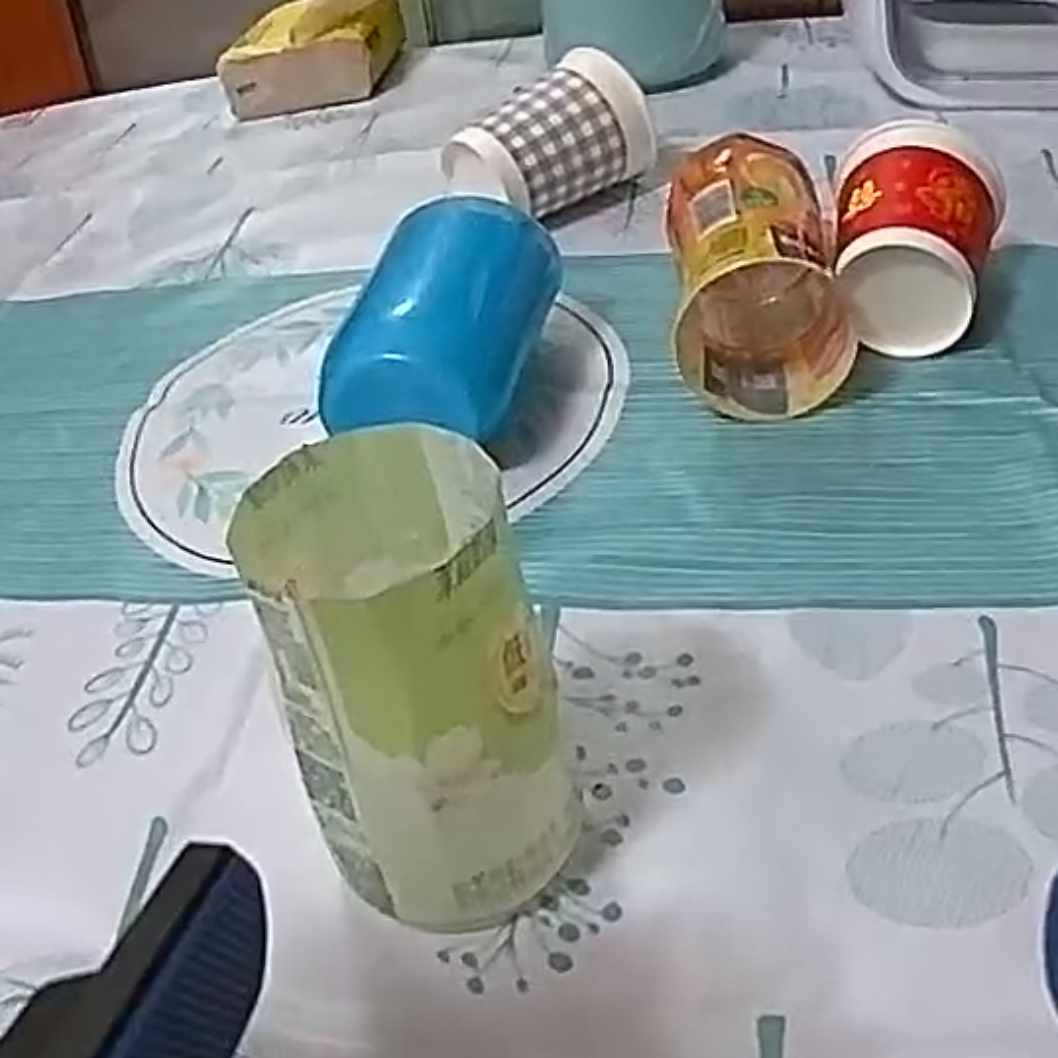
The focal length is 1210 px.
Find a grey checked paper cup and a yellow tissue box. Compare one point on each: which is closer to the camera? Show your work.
Grey checked paper cup: at (555, 136), depth ≈ 53.3 cm
Yellow tissue box: at (315, 46), depth ≈ 71.8 cm
Comparison: 53.3 < 71.8
Answer: grey checked paper cup
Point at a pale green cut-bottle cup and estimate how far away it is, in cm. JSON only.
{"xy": [415, 685], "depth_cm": 22.7}
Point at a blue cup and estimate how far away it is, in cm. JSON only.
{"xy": [437, 333], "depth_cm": 39.1}
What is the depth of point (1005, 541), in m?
0.364
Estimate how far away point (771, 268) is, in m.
0.393
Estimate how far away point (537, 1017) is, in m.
0.255
